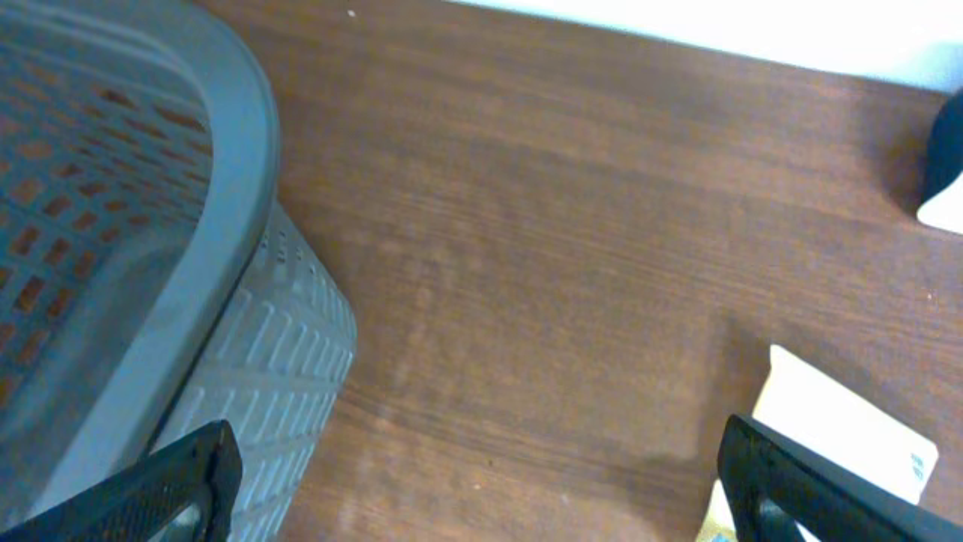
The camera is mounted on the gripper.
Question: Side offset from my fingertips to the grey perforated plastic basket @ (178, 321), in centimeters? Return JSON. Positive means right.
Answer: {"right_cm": -8.2}

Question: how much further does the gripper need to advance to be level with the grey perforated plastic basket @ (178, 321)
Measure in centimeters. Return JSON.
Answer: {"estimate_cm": 4.1}

